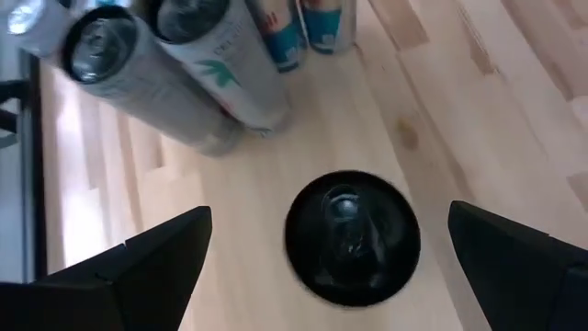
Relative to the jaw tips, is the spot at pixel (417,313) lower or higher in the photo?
Lower.
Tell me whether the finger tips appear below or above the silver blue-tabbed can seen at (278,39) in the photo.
Below.
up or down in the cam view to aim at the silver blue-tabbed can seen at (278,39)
up
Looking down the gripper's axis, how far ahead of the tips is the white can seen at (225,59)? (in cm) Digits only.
9.7
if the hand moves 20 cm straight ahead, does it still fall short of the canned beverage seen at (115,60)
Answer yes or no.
No.
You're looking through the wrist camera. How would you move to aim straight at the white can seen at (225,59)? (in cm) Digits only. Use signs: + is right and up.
[-5.4, 5.6]
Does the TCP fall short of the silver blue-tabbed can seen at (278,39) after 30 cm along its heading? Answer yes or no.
No.
